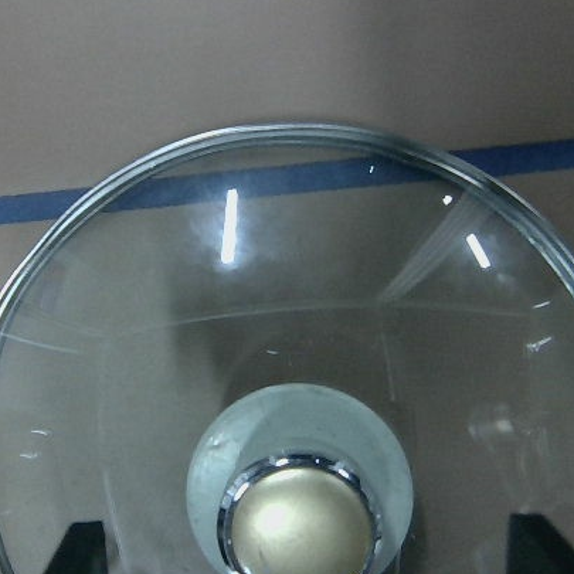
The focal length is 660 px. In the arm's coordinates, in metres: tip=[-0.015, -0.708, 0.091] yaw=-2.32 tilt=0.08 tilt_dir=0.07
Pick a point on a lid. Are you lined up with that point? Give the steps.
Lid: at (298, 353)
Going straight down, the gripper lands at: (299, 504)
Offset right in the image: about 0.001 m
Offset up in the image: about 0.033 m
Image right, in the arm's axes = (cos(yaw), sin(yaw)) = (cos(-2.32), sin(-2.32)) = (-0.681, -0.732)
Image up, in the arm's axes = (-sin(yaw), cos(yaw)) = (0.732, -0.681)
Move = offset right * image right + offset up * image up = 0.001 * (-0.681, -0.732) + 0.033 * (0.732, -0.681) = (0.023, -0.023) m
Target = tip + move = (-0.015, -0.708) + (0.023, -0.023) = (0.008, -0.731) m
Distance to move = sqrt(0.023^2 + (-0.023)^2) = 0.033 m
Lined up (within 0.02 m)? 0.033 >= 0.02, so no
